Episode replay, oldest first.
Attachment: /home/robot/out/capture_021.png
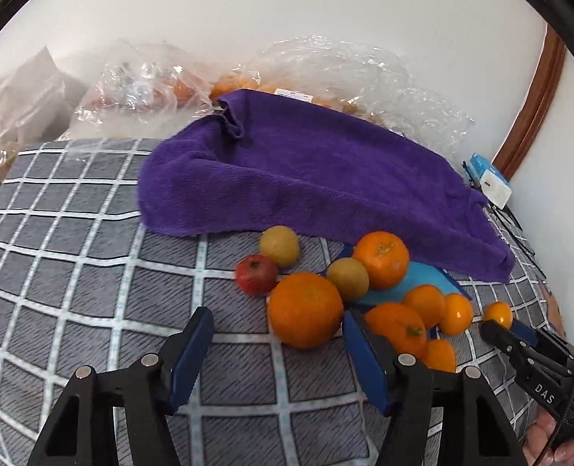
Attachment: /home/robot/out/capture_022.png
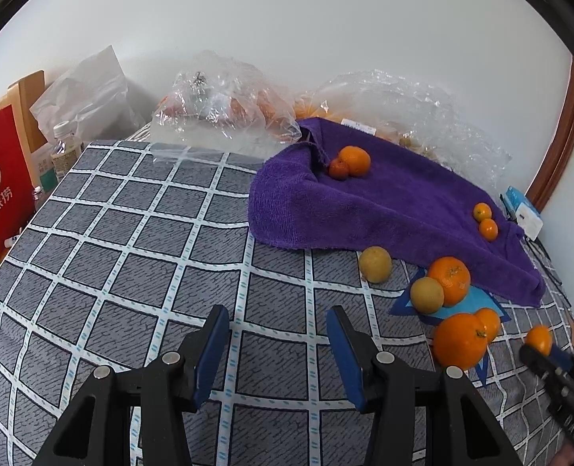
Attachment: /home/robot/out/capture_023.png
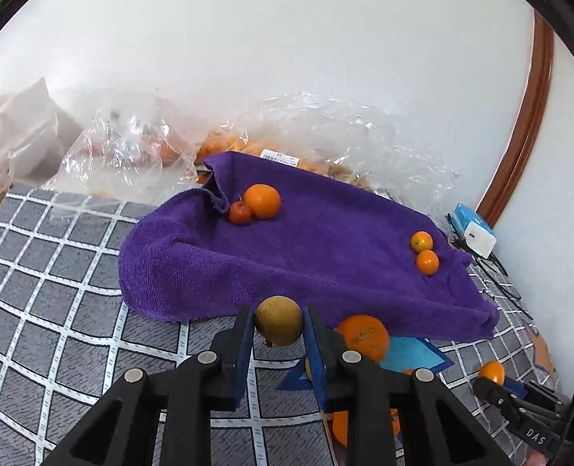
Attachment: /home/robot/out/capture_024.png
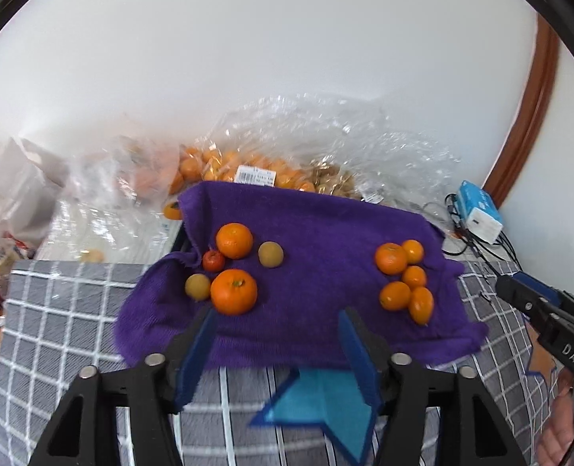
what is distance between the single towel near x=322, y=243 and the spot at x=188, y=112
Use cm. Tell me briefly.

31.0 cm

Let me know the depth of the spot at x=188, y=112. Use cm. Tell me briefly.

35.6 cm from the camera.

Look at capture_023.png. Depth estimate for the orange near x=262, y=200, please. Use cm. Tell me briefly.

Roughly 24.1 cm.

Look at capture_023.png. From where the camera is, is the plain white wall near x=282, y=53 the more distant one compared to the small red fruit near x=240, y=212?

yes

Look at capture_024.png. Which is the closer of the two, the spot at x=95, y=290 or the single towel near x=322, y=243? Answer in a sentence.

That would be the spot at x=95, y=290.

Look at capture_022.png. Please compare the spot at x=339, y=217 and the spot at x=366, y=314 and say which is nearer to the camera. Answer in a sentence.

The spot at x=366, y=314 sits closer.

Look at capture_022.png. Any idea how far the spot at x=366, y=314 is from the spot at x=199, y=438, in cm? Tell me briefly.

12.1 cm or so.

